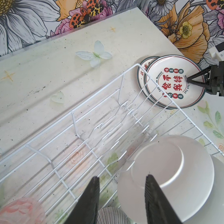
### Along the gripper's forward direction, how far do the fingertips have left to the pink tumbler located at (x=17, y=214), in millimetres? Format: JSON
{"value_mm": 57}

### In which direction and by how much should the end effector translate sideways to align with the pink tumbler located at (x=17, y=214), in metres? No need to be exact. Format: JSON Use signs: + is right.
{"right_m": -0.16}

